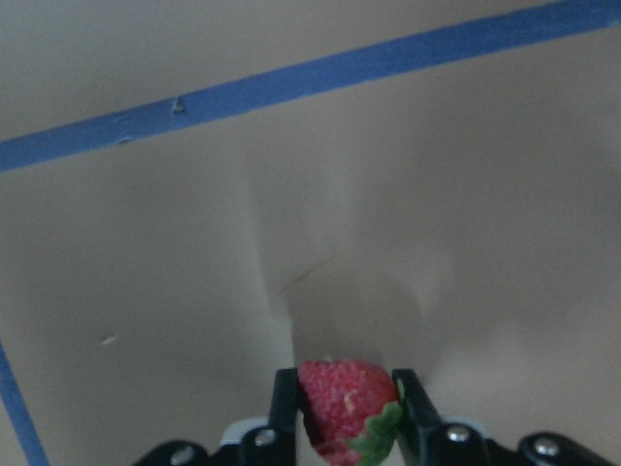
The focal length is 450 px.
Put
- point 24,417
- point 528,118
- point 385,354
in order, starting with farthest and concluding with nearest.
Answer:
1. point 24,417
2. point 385,354
3. point 528,118

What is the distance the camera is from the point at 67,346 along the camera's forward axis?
170 mm

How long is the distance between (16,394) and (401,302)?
0.511 ft

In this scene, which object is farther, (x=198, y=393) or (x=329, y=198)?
(x=198, y=393)

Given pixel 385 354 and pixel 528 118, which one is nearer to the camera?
pixel 528 118

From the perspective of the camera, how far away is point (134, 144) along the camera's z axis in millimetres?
149

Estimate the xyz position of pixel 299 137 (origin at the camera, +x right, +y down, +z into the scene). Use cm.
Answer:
(-0.4, -3.1, 14.3)

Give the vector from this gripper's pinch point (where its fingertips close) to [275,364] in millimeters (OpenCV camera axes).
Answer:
(-25, -11, 1)

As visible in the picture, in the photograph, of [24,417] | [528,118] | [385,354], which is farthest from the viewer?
[24,417]

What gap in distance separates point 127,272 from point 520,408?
14.5 centimetres

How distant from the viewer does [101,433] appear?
177 mm

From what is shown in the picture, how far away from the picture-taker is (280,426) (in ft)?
0.390

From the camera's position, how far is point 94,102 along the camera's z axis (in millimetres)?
148

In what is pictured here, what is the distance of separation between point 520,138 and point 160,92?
0.371 ft

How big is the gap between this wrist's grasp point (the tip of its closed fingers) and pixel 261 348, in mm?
35

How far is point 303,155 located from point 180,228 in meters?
0.049

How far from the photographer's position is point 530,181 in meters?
0.138

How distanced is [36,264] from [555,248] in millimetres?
179

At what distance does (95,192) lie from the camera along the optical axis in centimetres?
15.5

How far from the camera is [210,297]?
0.159 m

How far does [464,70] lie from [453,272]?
62 mm

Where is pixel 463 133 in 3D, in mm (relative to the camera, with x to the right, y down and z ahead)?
(46, -31, 137)

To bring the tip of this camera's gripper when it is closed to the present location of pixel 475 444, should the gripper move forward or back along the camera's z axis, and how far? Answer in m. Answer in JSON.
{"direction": "back", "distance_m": 0.052}

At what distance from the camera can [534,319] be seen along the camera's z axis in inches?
5.80

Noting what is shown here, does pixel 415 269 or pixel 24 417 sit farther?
pixel 24 417

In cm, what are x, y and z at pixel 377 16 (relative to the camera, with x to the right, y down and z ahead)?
(1.9, -6.4, 13.2)

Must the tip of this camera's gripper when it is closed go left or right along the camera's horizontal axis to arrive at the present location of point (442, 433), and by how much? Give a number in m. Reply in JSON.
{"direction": "right", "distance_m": 0.021}
